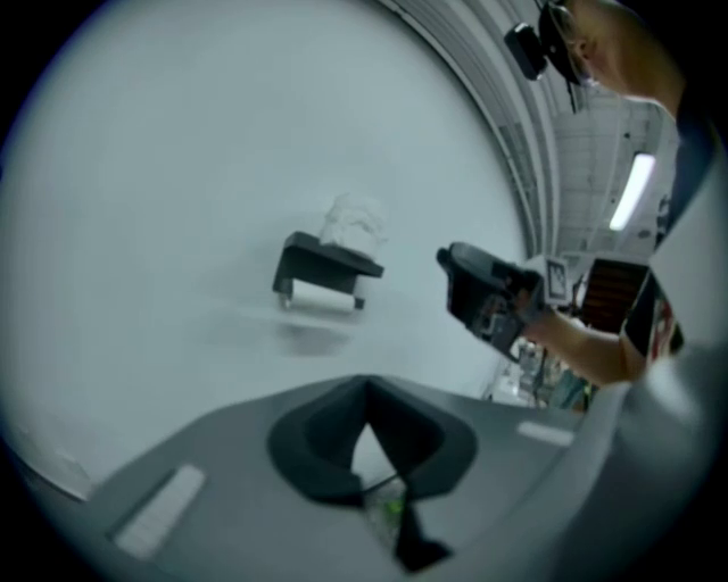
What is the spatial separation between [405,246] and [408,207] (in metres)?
0.119

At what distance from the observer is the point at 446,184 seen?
58.3 cm

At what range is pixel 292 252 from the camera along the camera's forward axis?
0.298m

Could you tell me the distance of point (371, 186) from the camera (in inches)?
15.28

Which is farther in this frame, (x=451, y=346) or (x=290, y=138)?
(x=451, y=346)

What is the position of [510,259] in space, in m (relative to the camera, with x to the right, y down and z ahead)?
(1.409, -0.298, 1.376)

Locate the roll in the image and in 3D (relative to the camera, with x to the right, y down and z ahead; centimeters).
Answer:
(355, 222), at (-1.7, -10.9, 26.3)

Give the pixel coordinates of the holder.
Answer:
[325,264]

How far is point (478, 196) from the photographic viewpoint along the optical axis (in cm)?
78.1

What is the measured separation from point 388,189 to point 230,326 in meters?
0.478

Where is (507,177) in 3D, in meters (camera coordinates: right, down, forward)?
(1.482, -1.176, 1.292)

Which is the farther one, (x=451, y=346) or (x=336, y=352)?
(x=451, y=346)

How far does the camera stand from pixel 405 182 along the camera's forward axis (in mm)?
452

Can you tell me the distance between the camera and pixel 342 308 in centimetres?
26.9

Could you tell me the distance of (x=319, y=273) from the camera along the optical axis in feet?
1.098

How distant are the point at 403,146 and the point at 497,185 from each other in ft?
3.804

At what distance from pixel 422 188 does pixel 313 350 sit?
573 millimetres

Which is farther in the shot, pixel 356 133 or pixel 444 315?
pixel 444 315

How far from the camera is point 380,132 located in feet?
1.246
